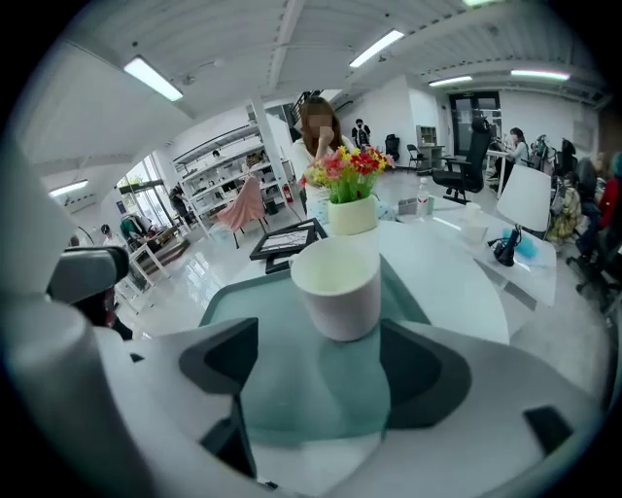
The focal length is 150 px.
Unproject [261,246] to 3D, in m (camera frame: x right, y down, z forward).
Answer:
(-0.134, -0.003, 0.359)

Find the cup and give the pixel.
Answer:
(338, 287)

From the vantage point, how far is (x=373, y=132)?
3834 mm

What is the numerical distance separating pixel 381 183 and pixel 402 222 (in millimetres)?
3023

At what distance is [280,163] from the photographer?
2995 mm

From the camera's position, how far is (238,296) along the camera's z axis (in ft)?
0.865

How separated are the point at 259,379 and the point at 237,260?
2.007 meters

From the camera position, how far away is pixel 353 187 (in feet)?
0.971

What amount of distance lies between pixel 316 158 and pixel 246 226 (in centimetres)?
253.2

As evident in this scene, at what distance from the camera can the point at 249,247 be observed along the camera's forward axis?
81.85 inches

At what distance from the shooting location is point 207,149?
232.3 centimetres

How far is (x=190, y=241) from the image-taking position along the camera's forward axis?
10.326 ft

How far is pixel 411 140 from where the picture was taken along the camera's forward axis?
3033mm

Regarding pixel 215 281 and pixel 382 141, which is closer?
pixel 215 281

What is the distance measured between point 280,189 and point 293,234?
310.7cm

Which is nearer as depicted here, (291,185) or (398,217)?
(398,217)

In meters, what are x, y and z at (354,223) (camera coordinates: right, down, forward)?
(0.090, -0.056, 0.327)

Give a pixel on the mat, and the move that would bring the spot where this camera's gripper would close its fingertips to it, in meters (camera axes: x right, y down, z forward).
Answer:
(292, 371), offset (-0.018, 0.082, 0.026)

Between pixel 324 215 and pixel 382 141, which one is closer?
pixel 324 215
